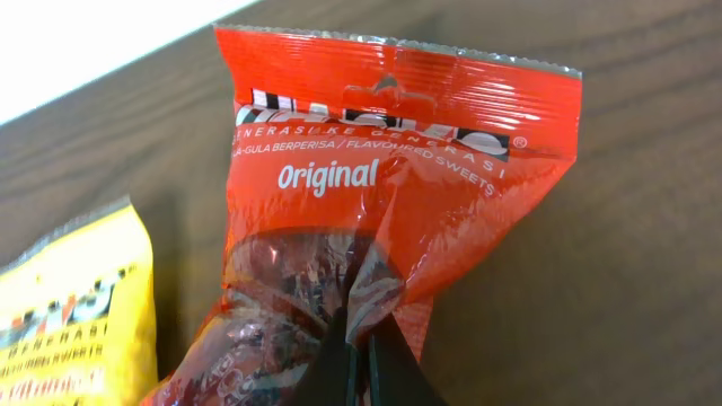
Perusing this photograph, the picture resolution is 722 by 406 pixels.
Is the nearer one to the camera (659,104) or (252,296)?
(252,296)

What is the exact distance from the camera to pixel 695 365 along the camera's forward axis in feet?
0.344

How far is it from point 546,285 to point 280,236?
8.8cm

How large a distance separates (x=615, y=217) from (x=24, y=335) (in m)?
0.209

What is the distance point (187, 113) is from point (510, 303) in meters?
0.169

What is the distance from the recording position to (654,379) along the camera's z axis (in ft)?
0.347

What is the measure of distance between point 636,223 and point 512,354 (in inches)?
2.38

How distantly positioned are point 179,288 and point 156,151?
0.235 feet

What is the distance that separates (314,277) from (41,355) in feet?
0.332

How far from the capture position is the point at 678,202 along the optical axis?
0.120 m

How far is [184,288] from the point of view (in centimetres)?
15.0

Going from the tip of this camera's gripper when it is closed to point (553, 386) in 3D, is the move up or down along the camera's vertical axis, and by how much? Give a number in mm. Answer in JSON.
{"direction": "down", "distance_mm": 22}

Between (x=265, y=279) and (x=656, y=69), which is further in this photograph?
(x=656, y=69)

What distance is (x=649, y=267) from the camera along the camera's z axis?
11.6 centimetres

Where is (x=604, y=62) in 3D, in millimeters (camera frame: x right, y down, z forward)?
(98, -55, 143)

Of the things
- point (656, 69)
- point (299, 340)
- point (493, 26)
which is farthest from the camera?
point (493, 26)

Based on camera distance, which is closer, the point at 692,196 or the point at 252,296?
the point at 252,296

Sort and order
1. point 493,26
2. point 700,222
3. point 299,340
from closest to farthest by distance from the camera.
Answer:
point 299,340, point 700,222, point 493,26

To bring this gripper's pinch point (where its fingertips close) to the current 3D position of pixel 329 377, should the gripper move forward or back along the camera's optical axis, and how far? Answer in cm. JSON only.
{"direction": "back", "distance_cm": 3.0}

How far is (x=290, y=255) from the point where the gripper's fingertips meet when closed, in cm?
2.7

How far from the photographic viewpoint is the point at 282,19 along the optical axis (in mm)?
191

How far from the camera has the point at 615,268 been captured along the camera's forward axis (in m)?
0.118

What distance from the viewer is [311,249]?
0.097 meters

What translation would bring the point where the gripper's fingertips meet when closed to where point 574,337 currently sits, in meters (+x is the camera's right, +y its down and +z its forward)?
(0.068, 0.008, 0.019)

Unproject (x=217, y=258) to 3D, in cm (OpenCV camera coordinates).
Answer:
(-5.8, 2.4, 15.1)

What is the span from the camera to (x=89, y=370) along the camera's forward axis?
117 millimetres

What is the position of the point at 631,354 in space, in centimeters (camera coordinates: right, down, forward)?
(8.2, 4.6, 10.9)
